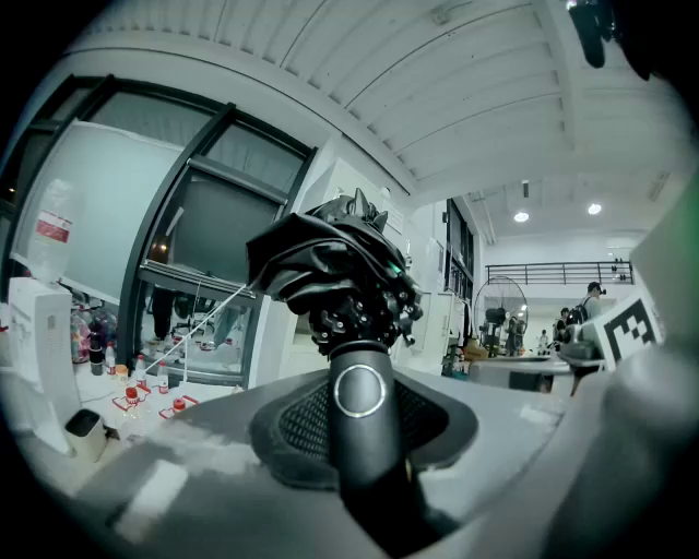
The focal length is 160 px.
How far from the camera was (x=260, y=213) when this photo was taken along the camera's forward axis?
1.137 metres

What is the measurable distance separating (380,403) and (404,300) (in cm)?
6.1

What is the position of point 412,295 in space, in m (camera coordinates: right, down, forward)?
(0.038, 0.009, 0.102)

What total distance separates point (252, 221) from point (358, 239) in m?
1.339

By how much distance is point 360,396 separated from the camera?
77 millimetres

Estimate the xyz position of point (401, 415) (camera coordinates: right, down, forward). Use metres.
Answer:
(0.027, 0.074, 0.074)

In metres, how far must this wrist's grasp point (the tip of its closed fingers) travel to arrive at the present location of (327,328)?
0.036

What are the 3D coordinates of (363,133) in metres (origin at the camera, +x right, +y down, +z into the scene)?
(0.097, -1.328, 1.187)

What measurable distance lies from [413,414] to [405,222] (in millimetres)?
1111

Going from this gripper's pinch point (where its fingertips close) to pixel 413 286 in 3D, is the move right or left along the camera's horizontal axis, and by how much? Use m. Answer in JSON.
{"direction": "right", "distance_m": 0.031}

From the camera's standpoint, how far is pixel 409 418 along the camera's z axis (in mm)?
68

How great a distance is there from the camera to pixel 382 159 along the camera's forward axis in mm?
1310

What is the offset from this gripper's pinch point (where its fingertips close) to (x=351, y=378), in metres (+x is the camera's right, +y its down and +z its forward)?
(-0.009, 0.000, -0.027)

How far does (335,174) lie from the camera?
2.258 feet

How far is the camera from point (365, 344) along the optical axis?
0.309ft

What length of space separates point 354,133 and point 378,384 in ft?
5.665

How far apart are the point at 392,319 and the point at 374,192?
90.5cm

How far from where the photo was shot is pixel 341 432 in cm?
6.8

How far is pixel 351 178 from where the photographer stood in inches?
29.30

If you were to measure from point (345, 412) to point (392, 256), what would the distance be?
0.096 metres

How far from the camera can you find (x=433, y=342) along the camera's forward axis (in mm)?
954
